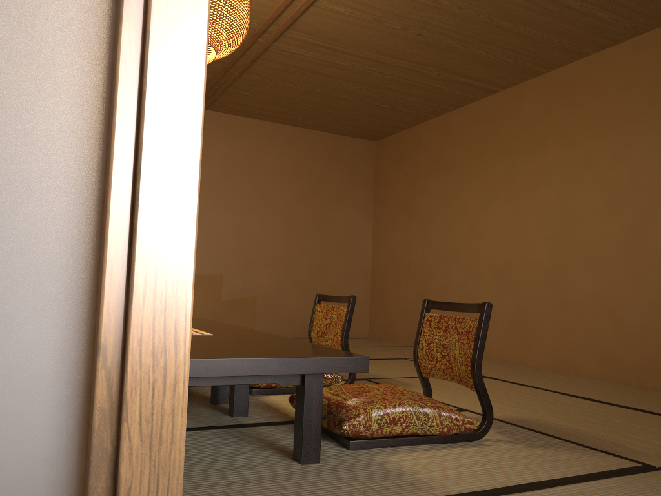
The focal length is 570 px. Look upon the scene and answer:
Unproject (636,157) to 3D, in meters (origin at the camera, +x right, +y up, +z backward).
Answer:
(2.18, 0.73, -4.08)

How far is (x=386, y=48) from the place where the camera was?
4.52 m

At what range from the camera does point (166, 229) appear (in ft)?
0.76

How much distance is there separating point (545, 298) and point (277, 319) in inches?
121

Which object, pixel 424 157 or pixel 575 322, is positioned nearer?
pixel 575 322

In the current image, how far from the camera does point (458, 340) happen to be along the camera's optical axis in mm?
2432

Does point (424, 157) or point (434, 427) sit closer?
point (434, 427)

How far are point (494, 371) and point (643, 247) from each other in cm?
140

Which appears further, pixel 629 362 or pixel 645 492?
pixel 629 362

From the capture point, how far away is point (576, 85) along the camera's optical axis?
4.59 metres

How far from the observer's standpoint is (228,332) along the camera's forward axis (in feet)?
8.39

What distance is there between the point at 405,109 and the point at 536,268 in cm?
223

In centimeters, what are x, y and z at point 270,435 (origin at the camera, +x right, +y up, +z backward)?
(-23, -67, -219)

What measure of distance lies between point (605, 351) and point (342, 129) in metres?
3.92

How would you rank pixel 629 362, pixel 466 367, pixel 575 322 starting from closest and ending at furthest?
pixel 466 367
pixel 629 362
pixel 575 322

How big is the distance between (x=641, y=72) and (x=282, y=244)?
13.0ft

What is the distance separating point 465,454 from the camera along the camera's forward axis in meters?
2.05

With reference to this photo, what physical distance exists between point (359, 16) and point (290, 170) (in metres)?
2.88

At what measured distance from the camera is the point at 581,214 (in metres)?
4.47

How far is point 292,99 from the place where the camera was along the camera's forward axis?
5822 millimetres

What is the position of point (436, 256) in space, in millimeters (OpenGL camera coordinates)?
(1116, 36, -6054)

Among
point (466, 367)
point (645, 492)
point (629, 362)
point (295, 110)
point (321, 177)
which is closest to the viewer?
point (645, 492)

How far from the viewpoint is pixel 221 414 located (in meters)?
2.53
